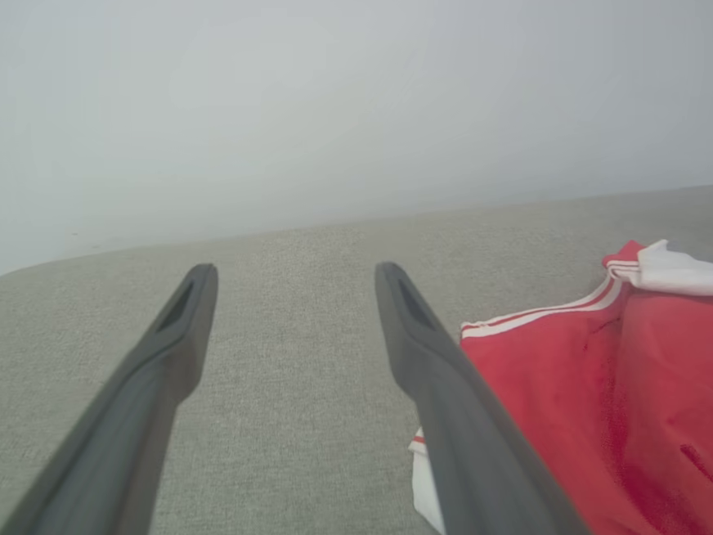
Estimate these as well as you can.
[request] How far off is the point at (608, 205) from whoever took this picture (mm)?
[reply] about 455 millimeters
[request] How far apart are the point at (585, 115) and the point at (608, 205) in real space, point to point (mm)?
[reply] about 231 millimeters
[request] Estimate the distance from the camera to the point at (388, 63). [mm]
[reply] about 525 millimeters
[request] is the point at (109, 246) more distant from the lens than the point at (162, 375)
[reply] yes
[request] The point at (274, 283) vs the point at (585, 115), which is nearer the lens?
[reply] the point at (274, 283)
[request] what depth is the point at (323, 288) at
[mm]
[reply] about 340 millimeters
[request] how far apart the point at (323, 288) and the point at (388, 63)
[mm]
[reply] about 353 millimeters
